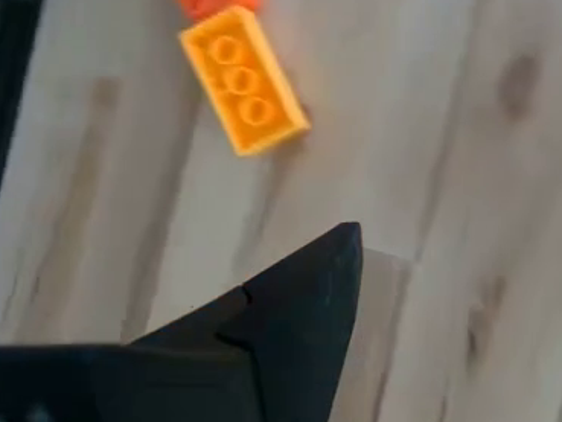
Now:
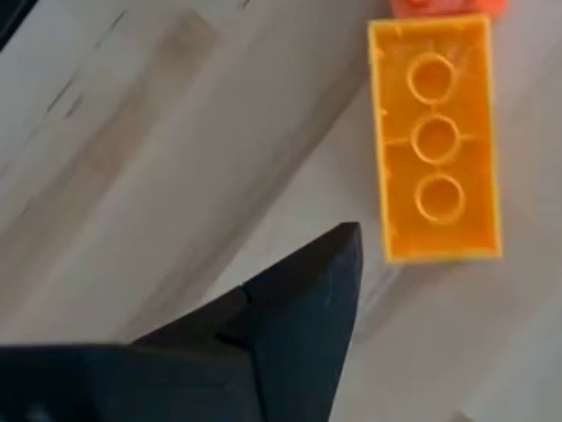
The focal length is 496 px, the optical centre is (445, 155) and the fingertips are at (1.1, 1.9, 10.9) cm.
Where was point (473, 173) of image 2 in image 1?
[269, 90]
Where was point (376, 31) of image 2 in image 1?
[186, 36]
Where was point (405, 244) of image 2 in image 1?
[248, 142]
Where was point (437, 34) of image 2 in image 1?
[220, 25]
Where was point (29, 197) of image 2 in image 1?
[55, 217]
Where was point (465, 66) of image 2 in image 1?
[241, 36]
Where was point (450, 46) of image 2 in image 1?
[229, 29]
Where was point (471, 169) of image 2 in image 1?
[267, 89]
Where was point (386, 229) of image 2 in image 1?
[233, 138]
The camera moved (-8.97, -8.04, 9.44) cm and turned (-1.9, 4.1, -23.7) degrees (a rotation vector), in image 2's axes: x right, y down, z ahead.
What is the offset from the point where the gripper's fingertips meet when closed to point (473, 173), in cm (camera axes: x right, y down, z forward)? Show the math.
Same point in image 1: (269, 90)
Lens distortion: small
Without the rotation = (269, 90) rotated by (1.9, -4.1, 23.7) degrees = (274, -3)
Shift in x = 274 - 473 = -199 px
Pixels from centre = 274 - 445 = -171 px
Depth = (focal length * move right - pixels from centre * move ahead) / shift = (496 * (-8.97) - (-171) * 9.44) / (-199) = (-4449.12 - (-1614.24)) / (-199) = -2834.88 / (-199) = 14.2 cm
Right of the camera = (x - centre x) * depth / focal length = (473 - 445) * 14.2 / 496 = 0.8 cm
Down from the camera = (y - centre y) * depth / focal length = (173 - 155) * 14.2 / 496 = 0.5 cm
Offset = (right, down, depth) - fingertips = (0.8, 0.5, 14.2) - (1.1, 1.9, 10.9) = (-0.3, -1.4, 3.3) cm
Would closing now pinch that exact spot? no
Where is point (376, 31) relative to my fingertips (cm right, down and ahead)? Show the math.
Same point in image 1: (186, 36)
Lens distortion: small
Without the rotation = (186, 36) rotated by (1.9, -4.1, 23.7) degrees = (214, -92)
Shift in x = 214 - 376 = -162 px
Pixels from centre = 214 - 445 = -231 px
Depth = (focal length * move right - pixels from centre * move ahead) / shift = (496 * (-8.97) - (-231) * 9.44) / (-162) = (-4449.12 - (-2180.64)) / (-162) = -2268.48 / (-162) = 14.0 cm
Right of the camera = (x - centre x) * depth / focal length = (376 - 445) * 14.0 / 496 = -1.9 cm
Down from the camera = (y - centre y) * depth / focal length = (31 - 155) * 14.0 / 496 = -3.5 cm
Offset = (right, down, depth) - fingertips = (-1.9, -3.5, 14.0) - (1.1, 1.9, 10.9) = (-3.0, -5.4, 3.1) cm
Would closing now pinch that exact spot? no
